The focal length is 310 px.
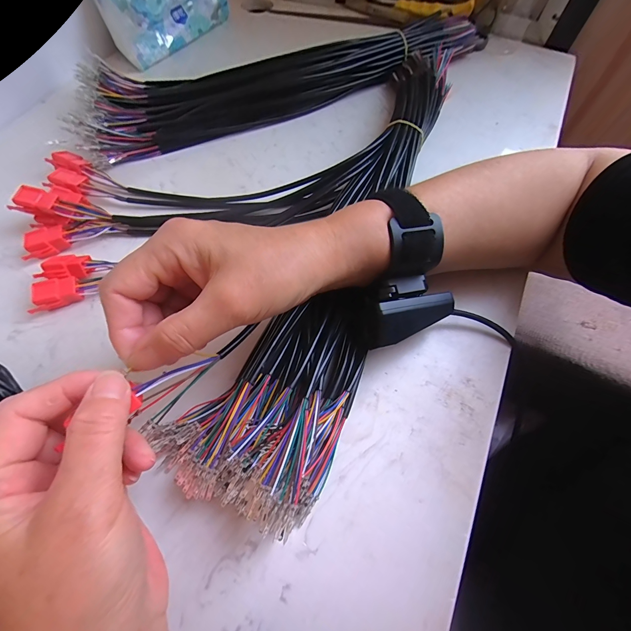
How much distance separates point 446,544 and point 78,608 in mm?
188

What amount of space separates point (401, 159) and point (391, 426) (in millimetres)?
233

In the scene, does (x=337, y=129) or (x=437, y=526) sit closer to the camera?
(x=437, y=526)

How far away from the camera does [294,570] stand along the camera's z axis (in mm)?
185

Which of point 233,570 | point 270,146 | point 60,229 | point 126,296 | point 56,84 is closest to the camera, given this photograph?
point 126,296

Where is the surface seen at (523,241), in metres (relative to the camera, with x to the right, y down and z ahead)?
(0.151, -0.054, 0.227)

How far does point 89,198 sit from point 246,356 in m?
0.221

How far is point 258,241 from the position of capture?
0.518 feet

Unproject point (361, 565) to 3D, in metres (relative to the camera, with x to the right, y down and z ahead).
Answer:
(0.027, 0.148, 0.186)

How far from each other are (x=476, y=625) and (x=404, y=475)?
0.296 metres

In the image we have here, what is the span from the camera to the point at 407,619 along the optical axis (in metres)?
0.177

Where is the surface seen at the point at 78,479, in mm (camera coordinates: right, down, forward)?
(-91, 63, 119)

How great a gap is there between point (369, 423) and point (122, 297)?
0.173 m

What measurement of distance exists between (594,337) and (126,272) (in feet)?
1.364

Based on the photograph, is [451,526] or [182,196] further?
[182,196]

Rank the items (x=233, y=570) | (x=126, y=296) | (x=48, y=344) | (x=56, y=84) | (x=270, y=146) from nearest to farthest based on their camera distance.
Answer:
(x=126, y=296) → (x=233, y=570) → (x=48, y=344) → (x=270, y=146) → (x=56, y=84)

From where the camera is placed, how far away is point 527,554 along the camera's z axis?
36.7 cm

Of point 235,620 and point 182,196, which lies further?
point 182,196

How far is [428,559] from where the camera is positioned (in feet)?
0.621

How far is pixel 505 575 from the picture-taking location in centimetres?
36.6

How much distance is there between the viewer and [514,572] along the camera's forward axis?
364mm

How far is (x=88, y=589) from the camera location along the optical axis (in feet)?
0.354

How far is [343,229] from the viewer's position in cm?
17.7
